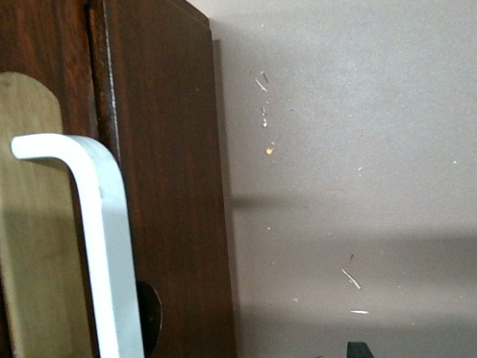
Tell me the gap between the fingertips and the pale wooden inlay at [32, 244]. approximately 9.3 cm
How far sideways must you move the gripper to be aligned with the handle at [109, 293]? left: 3.7 cm
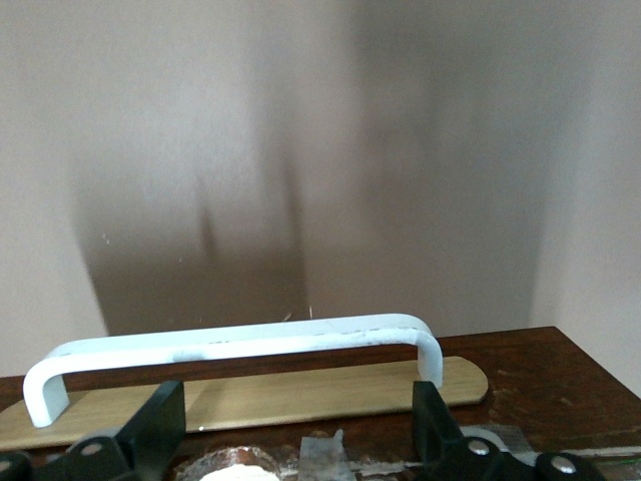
Tell me the gap between the fingertips and the white handle at [231, 346]. approximately 3.5 cm
